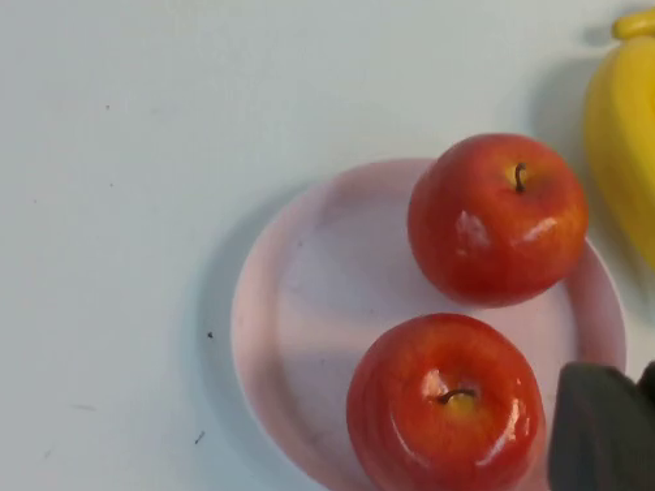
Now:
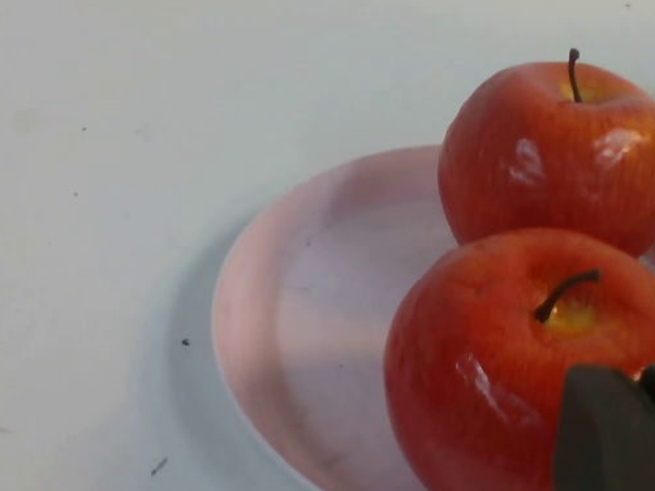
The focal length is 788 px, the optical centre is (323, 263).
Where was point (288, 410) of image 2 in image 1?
[284, 397]
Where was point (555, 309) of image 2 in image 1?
[452, 397]
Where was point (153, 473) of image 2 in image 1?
[195, 442]
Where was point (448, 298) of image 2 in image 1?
[384, 387]
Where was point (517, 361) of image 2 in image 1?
[422, 439]
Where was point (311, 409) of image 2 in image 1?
[301, 395]
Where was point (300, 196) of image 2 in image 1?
[294, 211]
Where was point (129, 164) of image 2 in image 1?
[156, 156]
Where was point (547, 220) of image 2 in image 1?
[469, 285]
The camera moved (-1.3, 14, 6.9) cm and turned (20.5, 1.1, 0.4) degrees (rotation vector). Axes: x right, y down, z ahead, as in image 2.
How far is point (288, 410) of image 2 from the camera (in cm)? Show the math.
Match in image 1: (284, 397)
Lens distortion: small
With the camera's turn undone = (284, 397) rotated by (-20.5, -1.1, -0.4) degrees = (264, 722)
Parallax in y = 722 - 410 = 312 px
Pixels from centre = 722 - 263 = 459 px
Depth = (focal length * move down - pixels from centre * move ahead) / parallax = (788 * 14 - 459 * 6.9) / 312 = (11032 - 3167.1) / 312 = 7864.9 / 312 = 25.2 cm
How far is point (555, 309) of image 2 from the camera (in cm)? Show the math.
Match in image 1: (452, 397)
Lens distortion: small
With the camera's turn undone = (452, 397) rotated by (-20.5, -1.1, -0.4) degrees = (455, 719)
Parallax in y = 719 - 309 = 410 px
Pixels from centre = 719 - 263 = 456 px
Depth = (focal length * move down - pixels from centre * move ahead) / parallax = (788 * 14 - 456 * 6.9) / 410 = (11032 - 3146.4) / 410 = 7885.6 / 410 = 19.2 cm
